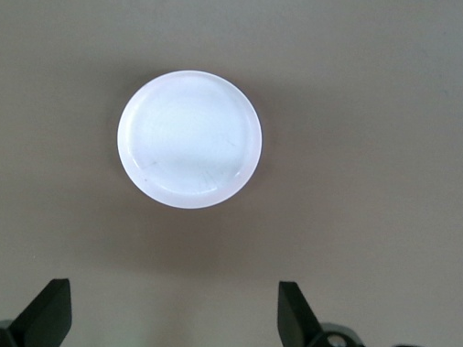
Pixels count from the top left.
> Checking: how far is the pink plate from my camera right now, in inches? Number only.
18.5
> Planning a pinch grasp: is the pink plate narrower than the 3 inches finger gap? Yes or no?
No.
